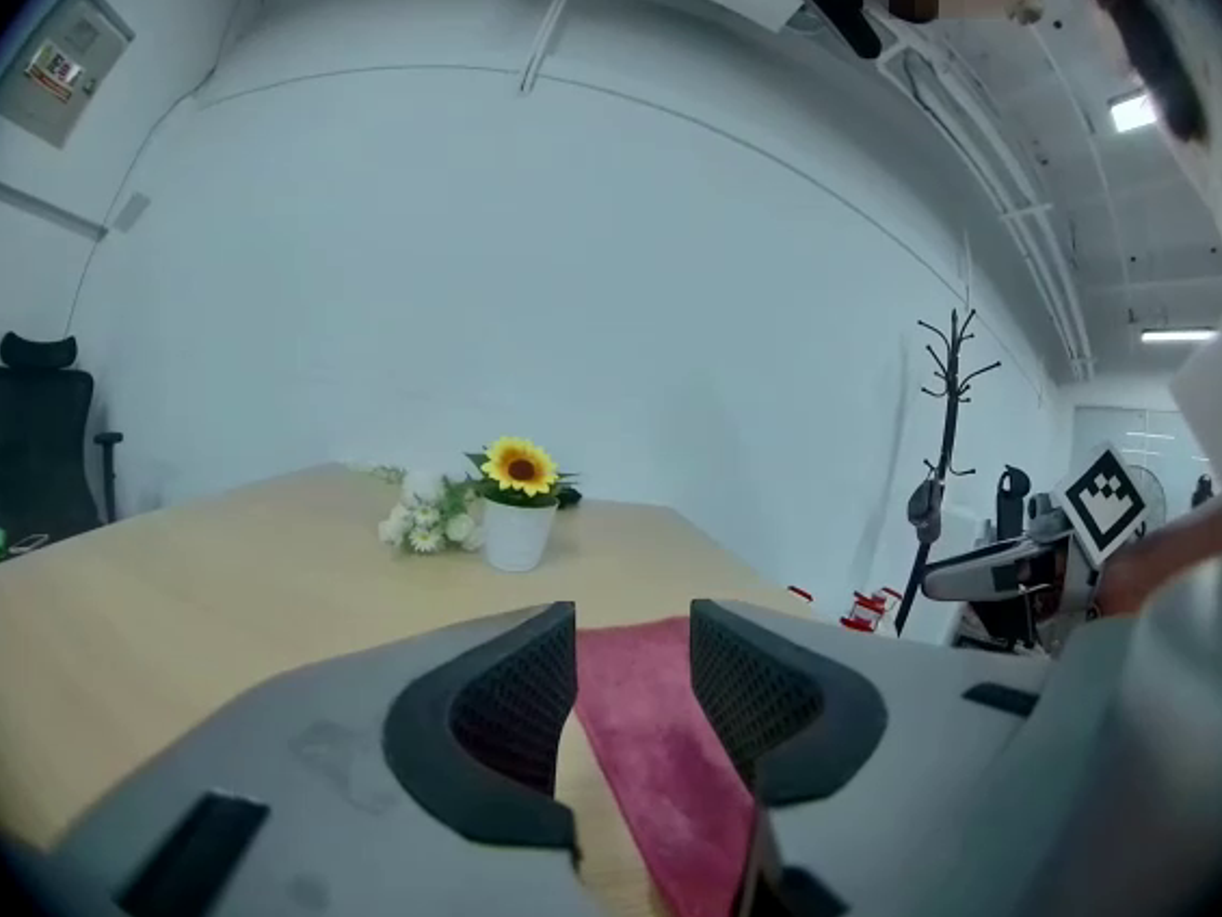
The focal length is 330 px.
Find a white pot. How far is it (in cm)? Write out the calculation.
Position in the image: (517, 533)
Opposite edges: (484, 535), (547, 539)
Apparent span = √((547 − 484)² + (539 − 535)²) = 63 px
Actual span ≈ 8.3 cm
Distance = focal length × actual span ÷ apparent span = 330 × 8.3 ÷ 63 = 43.5 cm
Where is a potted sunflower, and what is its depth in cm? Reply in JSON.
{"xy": [522, 481], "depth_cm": 39.5}
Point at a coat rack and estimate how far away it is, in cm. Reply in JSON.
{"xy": [926, 504], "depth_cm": 104.0}
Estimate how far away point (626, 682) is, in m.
0.248
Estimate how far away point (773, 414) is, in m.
1.072
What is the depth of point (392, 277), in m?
0.730
